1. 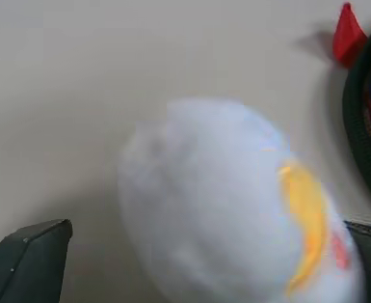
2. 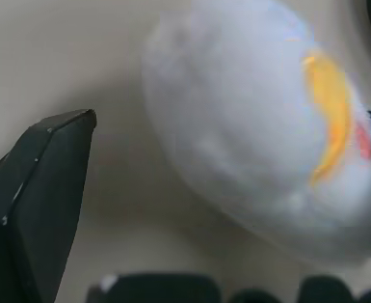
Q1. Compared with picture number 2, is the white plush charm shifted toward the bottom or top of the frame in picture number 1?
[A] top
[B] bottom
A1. [B]

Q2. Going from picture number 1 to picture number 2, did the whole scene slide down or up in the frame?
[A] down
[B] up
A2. [B]

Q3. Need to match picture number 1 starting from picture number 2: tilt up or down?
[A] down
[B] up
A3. [B]

